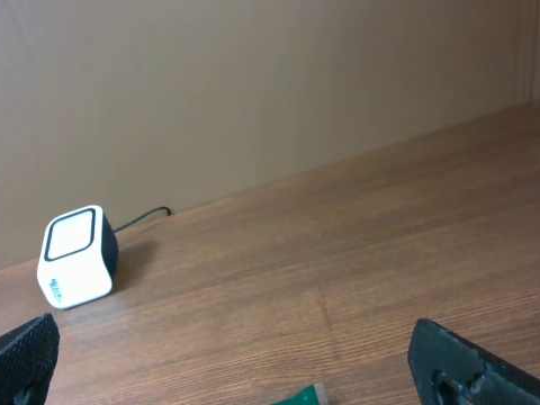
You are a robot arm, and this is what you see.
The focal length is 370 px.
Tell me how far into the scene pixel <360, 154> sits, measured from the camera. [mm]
approximately 633 millimetres
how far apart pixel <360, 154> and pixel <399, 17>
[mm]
approximately 210 millimetres
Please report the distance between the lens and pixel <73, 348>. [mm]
approximately 386 millimetres
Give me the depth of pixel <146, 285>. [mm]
approximately 458 millimetres
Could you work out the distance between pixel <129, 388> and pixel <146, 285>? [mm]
approximately 156 millimetres
